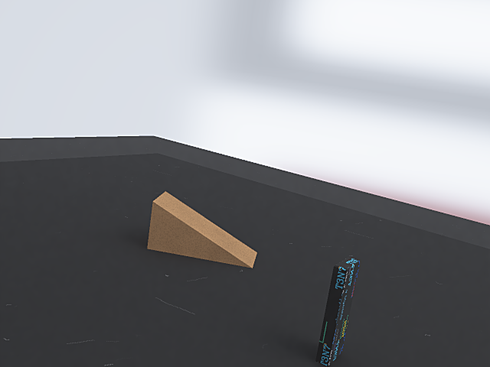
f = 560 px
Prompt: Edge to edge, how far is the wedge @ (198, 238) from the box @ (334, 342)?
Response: 15.3 centimeters.

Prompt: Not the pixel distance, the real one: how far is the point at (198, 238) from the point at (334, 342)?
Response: 20.5 centimeters.

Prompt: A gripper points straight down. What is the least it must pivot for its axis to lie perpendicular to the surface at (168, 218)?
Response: 89°.

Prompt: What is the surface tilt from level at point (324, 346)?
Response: 90°.

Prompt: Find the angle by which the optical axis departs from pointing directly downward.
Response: 78°.

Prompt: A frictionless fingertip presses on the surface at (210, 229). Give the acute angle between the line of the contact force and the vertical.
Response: 25°.

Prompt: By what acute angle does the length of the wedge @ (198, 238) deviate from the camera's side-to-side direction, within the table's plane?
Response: 7°.

